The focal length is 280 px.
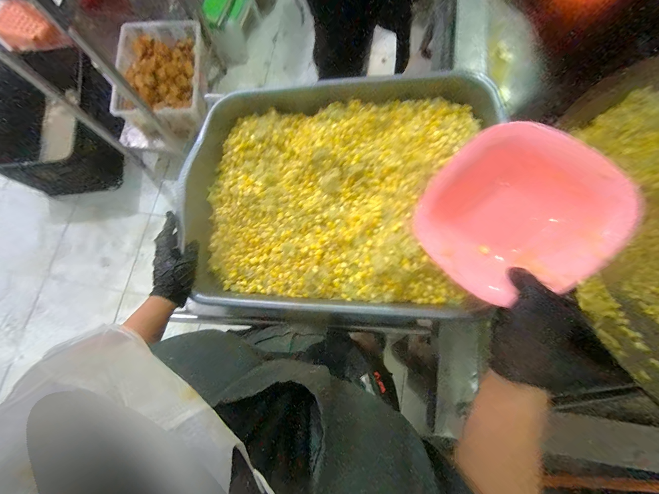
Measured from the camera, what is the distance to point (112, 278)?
1464 mm

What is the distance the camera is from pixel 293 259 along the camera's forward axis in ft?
1.671

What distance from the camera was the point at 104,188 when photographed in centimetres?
151.9

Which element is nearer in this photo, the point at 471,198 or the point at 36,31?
the point at 471,198

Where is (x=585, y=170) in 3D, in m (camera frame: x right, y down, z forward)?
(0.250, -0.075, 0.270)

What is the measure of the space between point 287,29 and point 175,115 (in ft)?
3.189

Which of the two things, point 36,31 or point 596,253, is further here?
point 36,31

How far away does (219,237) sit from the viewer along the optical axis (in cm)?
56.1

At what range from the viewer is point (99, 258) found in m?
1.476

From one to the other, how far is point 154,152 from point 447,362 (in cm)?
158.7

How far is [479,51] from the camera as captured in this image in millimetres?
710

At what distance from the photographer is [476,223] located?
13.32 inches

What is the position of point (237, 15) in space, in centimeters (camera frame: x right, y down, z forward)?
(-55.5, -139.7, 167.2)

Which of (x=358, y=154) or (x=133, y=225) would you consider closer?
(x=358, y=154)

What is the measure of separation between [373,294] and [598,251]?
0.280 meters

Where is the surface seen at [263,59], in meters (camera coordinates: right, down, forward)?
(-0.438, -1.245, 1.842)

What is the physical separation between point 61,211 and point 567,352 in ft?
6.932

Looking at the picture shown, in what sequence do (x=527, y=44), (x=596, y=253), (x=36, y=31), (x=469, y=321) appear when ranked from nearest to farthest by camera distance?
(x=596, y=253) → (x=469, y=321) → (x=527, y=44) → (x=36, y=31)

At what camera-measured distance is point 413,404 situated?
0.513m

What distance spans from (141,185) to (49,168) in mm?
401

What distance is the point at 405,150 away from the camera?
508mm

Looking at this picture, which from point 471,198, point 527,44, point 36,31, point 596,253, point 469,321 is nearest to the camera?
point 596,253

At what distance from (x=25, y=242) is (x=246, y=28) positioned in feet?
5.953
